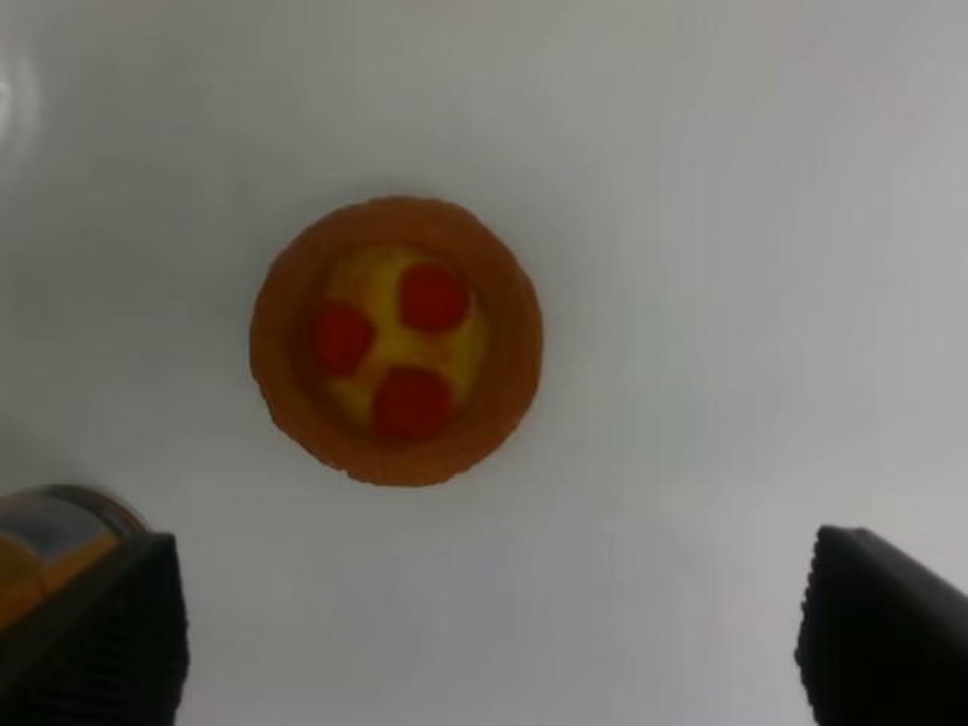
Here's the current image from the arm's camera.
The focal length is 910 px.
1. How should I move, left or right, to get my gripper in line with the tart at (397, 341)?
Left
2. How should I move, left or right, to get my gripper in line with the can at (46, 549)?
Left
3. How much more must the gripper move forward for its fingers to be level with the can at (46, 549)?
About 89 mm
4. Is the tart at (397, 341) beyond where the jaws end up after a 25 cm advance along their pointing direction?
No
